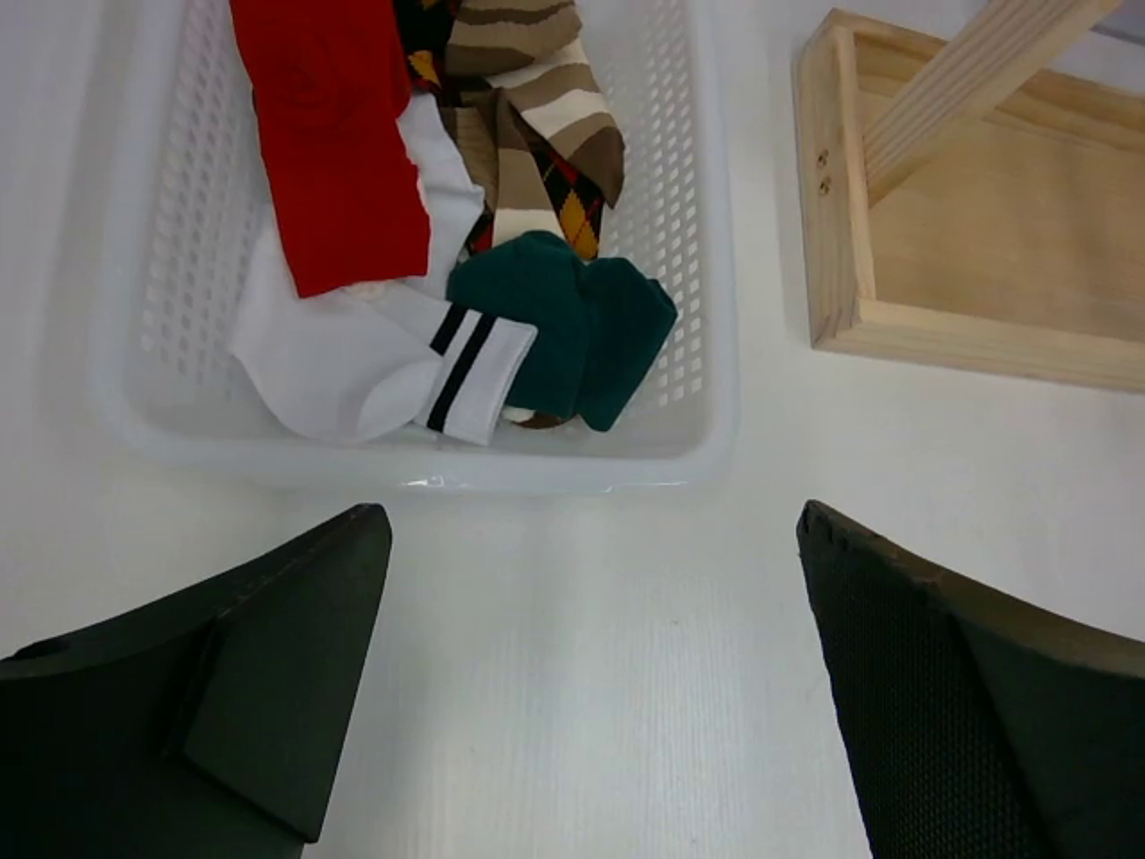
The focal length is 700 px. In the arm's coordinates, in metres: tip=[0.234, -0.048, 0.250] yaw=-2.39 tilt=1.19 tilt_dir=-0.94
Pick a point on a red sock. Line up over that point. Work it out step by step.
Red sock: pixel (324, 61)
Where the gripper would land: (466, 594)
Gap right in the image ~ -0.091 m
Gap up in the image ~ 0.251 m
Image right, in the arm's axes = (cos(yaw), sin(yaw)) = (cos(-2.39), sin(-2.39)) = (-0.731, -0.683)
Image up, in the arm's axes = (-sin(yaw), cos(yaw)) = (0.683, -0.731)
Move = gap right * image right + gap up * image up = -0.091 * (-0.731, -0.683) + 0.251 * (0.683, -0.731) = (0.238, -0.121) m
Goal = tip + move = (0.234, -0.048) + (0.238, -0.121) = (0.472, -0.169) m
Length of the move = sqrt(0.238**2 + (-0.121)**2) = 0.267 m
Lined up already (within 0.02 m)? 0.267 >= 0.02, so no
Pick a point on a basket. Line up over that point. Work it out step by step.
Basket: pixel (172, 392)
Where the gripper would land: (466, 594)
Gap right in the image ~ -0.133 m
Gap up in the image ~ 0.073 m
Image right, in the arm's axes = (cos(yaw), sin(yaw)) = (cos(-2.39), sin(-2.39)) = (-0.731, -0.683)
Image up, in the arm's axes = (-sin(yaw), cos(yaw)) = (0.683, -0.731)
Move = gap right * image right + gap up * image up = -0.133 * (-0.731, -0.683) + 0.073 * (0.683, -0.731) = (0.147, 0.037) m
Goal = tip + move = (0.234, -0.048) + (0.147, 0.037) = (0.381, -0.011) m
Length of the move = sqrt(0.147**2 + 0.037**2) = 0.152 m
Lined up already (within 0.02 m)? 0.152 >= 0.02, so no
